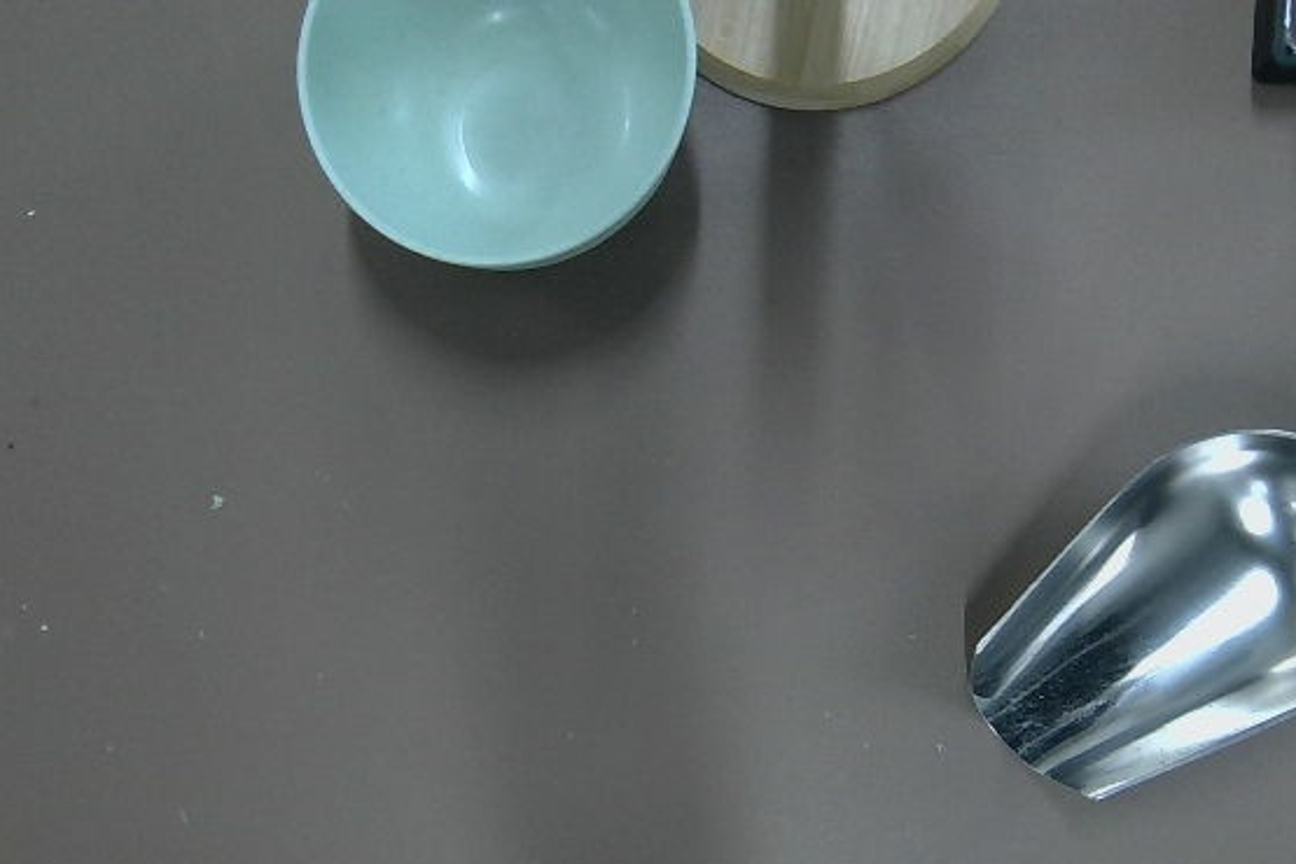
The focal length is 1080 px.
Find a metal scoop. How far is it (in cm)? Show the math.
Location: (1234, 589)
Edge pixels: (1172, 454), (1293, 712)
Apparent span = √((1293 - 1172)² + (712 - 454)²) = 285 px
Physical span ≈ 9.5 cm
Distance from the camera = focal length × physical span / apparent span = 1080 × 9.5 / 285 = 36.0 cm
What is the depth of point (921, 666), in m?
0.40
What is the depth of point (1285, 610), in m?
0.36
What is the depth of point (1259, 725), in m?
0.36
